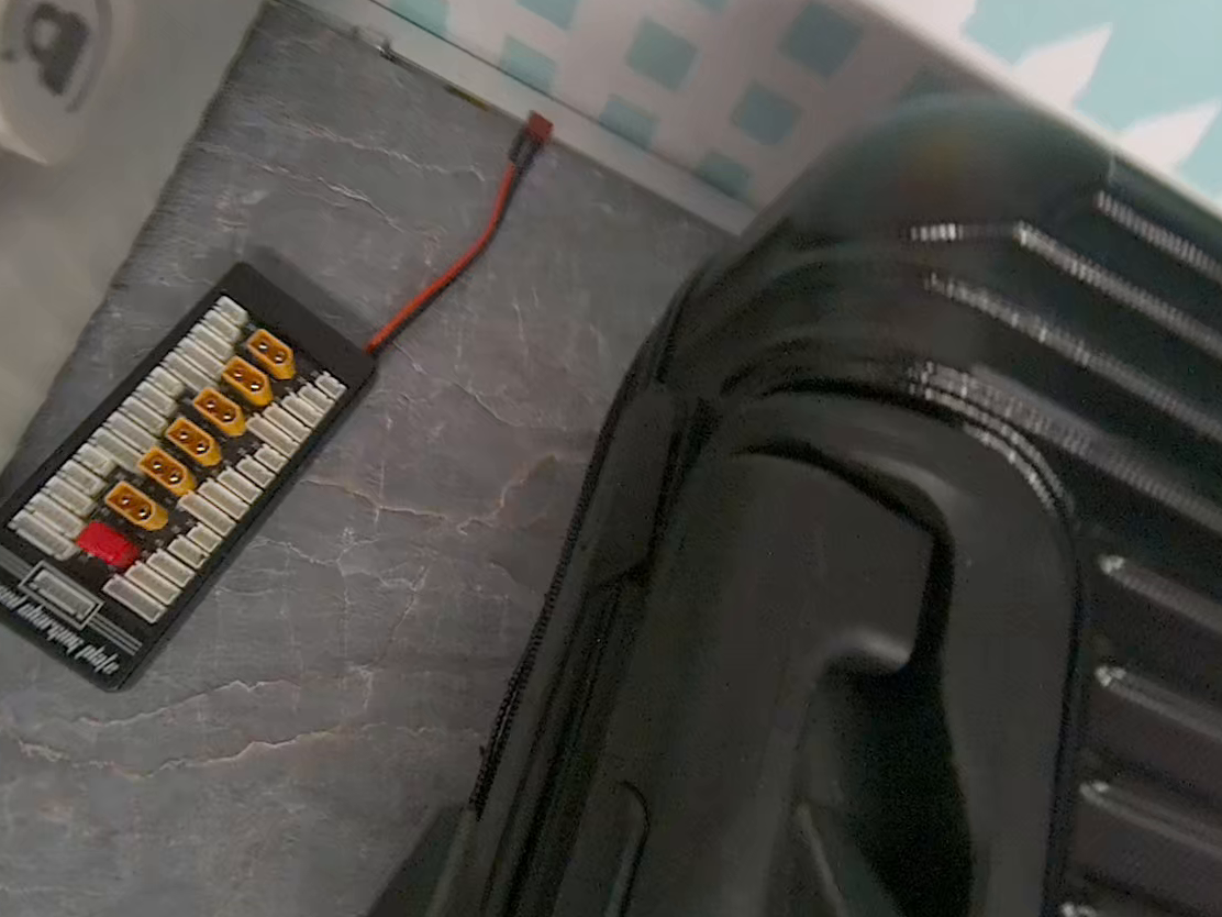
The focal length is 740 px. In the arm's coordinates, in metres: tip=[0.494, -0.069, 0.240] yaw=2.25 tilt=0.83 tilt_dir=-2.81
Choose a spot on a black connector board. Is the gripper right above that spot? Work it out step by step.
Black connector board: at (168, 466)
Going straight down, the gripper lands at: (428, 737)
Gap right in the image ≈ -0.100 m
Gap up in the image ≈ 0.088 m
Image right, in the arm's axes = (cos(yaw), sin(yaw)) = (cos(2.25), sin(2.25)) = (-0.628, 0.778)
Image up, in the arm's axes = (-sin(yaw), cos(yaw)) = (-0.778, -0.628)
Move = gap right * image right + gap up * image up = -0.100 * (-0.628, 0.778) + 0.088 * (-0.778, -0.628) = (-0.006, -0.133) m
New position = tip + move = (0.494, -0.069) + (-0.006, -0.133) = (0.488, -0.202) m
Distance to move = sqrt((-0.006)^2 + (-0.133)^2) = 0.133 m
Lined up (within 0.02 m)? 0.133 >= 0.02, so no
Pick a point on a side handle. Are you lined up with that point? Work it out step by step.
Side handle: at (877, 615)
Going straight down, the gripper lands at: (428, 737)
Gap right in the image ≈ 0.053 m
Gap up in the image ≈ 0.031 m
Image right, in the arm's axes = (cos(yaw), sin(yaw)) = (cos(2.25), sin(2.25)) = (-0.628, 0.778)
Image up, in the arm's axes = (-sin(yaw), cos(yaw)) = (-0.778, -0.628)
Move = gap right * image right + gap up * image up = 0.053 * (-0.628, 0.778) + 0.031 * (-0.778, -0.628) = (-0.057, 0.022) m
New position = tip + move = (0.494, -0.069) + (-0.057, 0.022) = (0.437, -0.047) m
Distance to move = sqrt((-0.057)^2 + 0.022^2) = 0.061 m
Lined up (within 0.02 m)? 0.061 >= 0.02, so no
